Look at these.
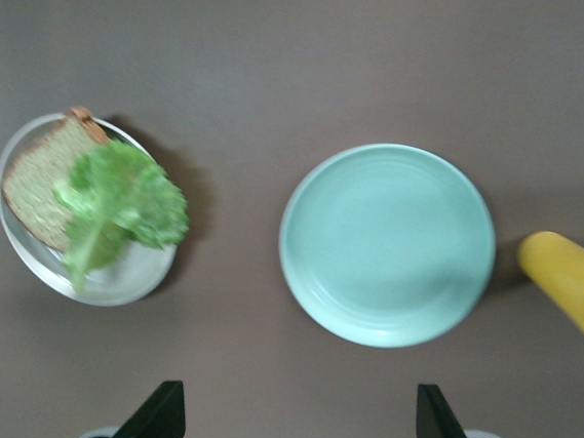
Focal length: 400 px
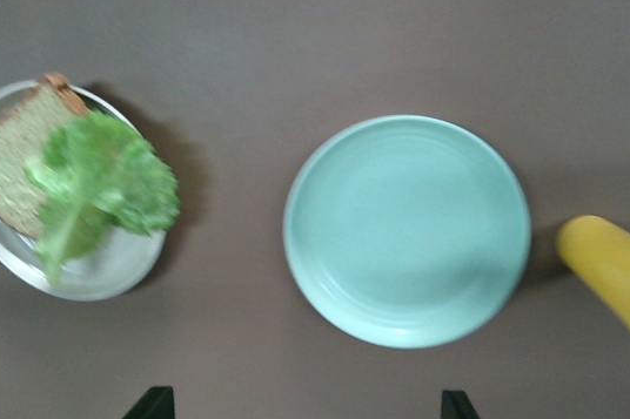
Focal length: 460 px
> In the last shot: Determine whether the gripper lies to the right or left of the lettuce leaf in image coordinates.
right
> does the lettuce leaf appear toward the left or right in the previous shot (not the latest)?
left
